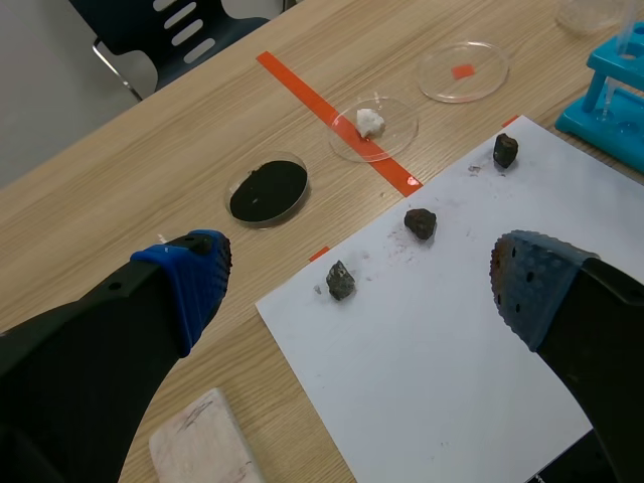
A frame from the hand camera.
If the camera pans right, does the dark brown rock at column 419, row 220 leave the frame earlier or later than whatever is at the centre right now? Return JSON. -> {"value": "later"}
Which way, right or left, is the wrong direction to pan the camera to centre the dark brown rock? Return JSON. -> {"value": "left"}
